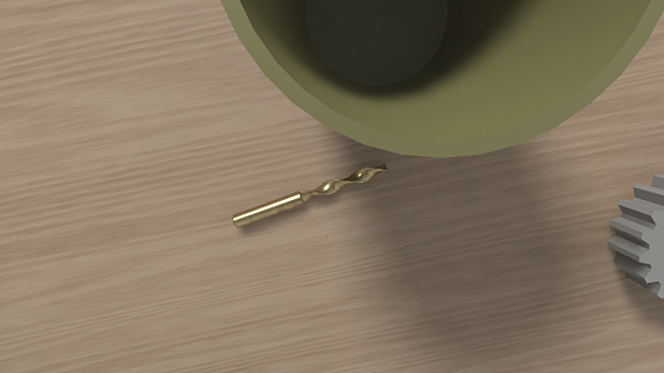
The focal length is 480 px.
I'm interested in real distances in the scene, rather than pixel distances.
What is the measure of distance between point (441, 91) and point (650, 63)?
107mm

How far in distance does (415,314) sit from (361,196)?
56 millimetres

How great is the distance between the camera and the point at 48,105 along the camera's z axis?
0.182m

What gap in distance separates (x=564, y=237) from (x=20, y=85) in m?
0.221

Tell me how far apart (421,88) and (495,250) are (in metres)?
0.083

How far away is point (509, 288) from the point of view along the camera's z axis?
0.202 m

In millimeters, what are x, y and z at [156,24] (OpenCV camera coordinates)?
(-65, -60, 178)

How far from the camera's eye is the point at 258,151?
7.39 inches

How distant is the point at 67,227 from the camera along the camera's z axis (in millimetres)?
191

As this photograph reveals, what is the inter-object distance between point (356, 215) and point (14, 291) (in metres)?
0.141

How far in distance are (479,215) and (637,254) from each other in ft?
0.193

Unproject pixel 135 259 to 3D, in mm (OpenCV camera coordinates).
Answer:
(-79, 29, 194)

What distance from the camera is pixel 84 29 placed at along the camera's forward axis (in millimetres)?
178

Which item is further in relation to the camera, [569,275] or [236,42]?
[569,275]

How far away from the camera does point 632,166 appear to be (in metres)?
0.194

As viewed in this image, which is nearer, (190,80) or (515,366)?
(190,80)

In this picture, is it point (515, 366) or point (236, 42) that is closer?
point (236, 42)

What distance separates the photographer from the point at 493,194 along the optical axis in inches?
7.64

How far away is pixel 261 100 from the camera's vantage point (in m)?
0.184

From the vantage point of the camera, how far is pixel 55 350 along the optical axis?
0.655 ft

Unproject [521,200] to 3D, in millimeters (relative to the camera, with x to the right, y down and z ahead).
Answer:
(77, 6, 195)
